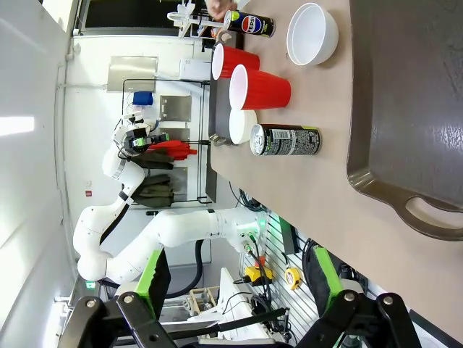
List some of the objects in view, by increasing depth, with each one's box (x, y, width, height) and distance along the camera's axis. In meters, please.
- brown serving tray: [347, 0, 116, 241]; 0.271 m
- black soda can: [250, 124, 71, 32]; 0.396 m
- white bowl: [286, 3, 53, 62]; 0.418 m
- red plastic cup: [229, 65, 62, 45]; 0.468 m
- black soda can: [224, 10, 51, 27]; 0.524 m
- red plastic cup: [212, 44, 48, 36]; 0.593 m
- white bowl: [229, 109, 29, 35]; 0.651 m
- yellow tape measure: [285, 268, 16, 22]; 0.763 m
- blue cloth: [132, 91, 21, 15]; 3.663 m
- red cloth: [148, 140, 49, 20]; 4.258 m

